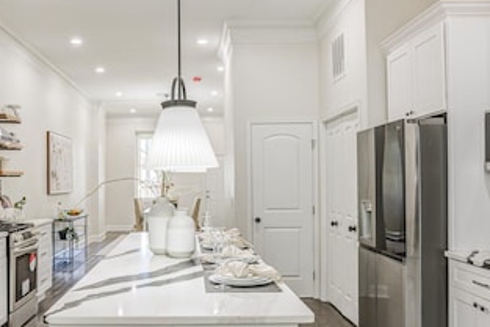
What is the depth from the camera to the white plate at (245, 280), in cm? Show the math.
Edges: (208, 279), (274, 282)
Actual size across the view ≈ 30.0 cm
Size in pixels = √((274 − 208)² + (282 − 279)²) = 66 px
Focal length ≈ 490 px
Depth = focal length × actual size ÷ size in pixels = 490 × 30.0 ÷ 66 = 222.7 cm
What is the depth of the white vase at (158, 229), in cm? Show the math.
Edges: (163, 197), (152, 252)
Actual size across the view ≈ 35.5 cm
Size in pixels = √((163 − 152)² + (252 − 197)²) = 56 px
Depth = focal length × actual size ÷ size in pixels = 490 × 35.5 ÷ 56 = 310.6 cm
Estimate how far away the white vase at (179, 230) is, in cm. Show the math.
Edges: (181, 209), (180, 258)
Actual size across the view ≈ 28.7 cm
Size in pixels = √((181 − 180)² + (258 − 209)²) = 49 px
Depth = focal length × actual size ÷ size in pixels = 490 × 28.7 ÷ 49 = 287.0 cm
